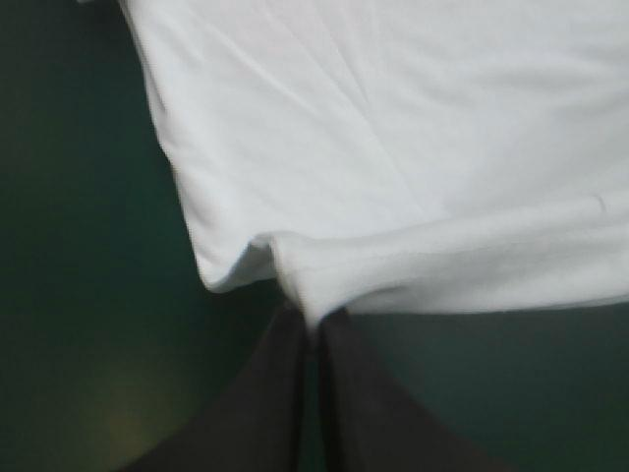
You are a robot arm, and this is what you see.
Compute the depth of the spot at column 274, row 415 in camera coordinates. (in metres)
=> From the viewpoint of this photo, the spot at column 274, row 415 is 0.072m away.
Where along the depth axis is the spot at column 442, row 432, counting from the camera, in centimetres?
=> Along the camera's viewing axis, the spot at column 442, row 432 is 6.8cm out.
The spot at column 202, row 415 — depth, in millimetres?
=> The spot at column 202, row 415 appears at a camera distance of 73mm.
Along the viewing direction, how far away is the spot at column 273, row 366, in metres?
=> The distance from the camera to the spot at column 273, row 366 is 0.087m.
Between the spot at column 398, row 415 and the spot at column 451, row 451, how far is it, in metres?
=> The distance separating the spot at column 451, row 451 and the spot at column 398, row 415 is roughly 0.011m.
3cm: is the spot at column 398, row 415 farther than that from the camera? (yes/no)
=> yes
